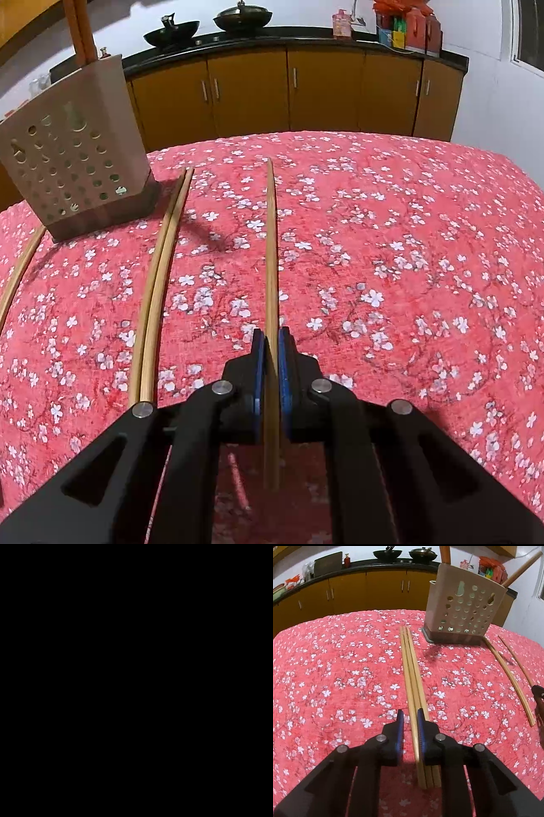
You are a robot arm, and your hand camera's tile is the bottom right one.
How much is the distance from the desk at (306,681) to the perforated utensil holder at (463,612)? Roughly 269 mm.
Is the perforated utensil holder at (463,612) nearer than 400 mm to the camera or not? yes
As seen in the photo, which lies farther from the camera: the spot at pixel (364,604) or the spot at pixel (315,672)? That's the spot at pixel (364,604).
Report the point-to-point distance between the spot at pixel (315,672) and the spot at pixel (364,604). It comes to 1220 mm.
ok so the spot at pixel (376,709) and the spot at pixel (382,644), which one is further away from the camera in this shot The spot at pixel (382,644) is the farther one.
Depth of the spot at pixel (306,703) from the viewer? That's 127 mm.
Measure the straight-line distance from the spot at pixel (382,644) to the spot at pixel (376,709). Approximately 119 mm.
Estimate how far from the lens the desk at (306,681) is. 147 mm from the camera.
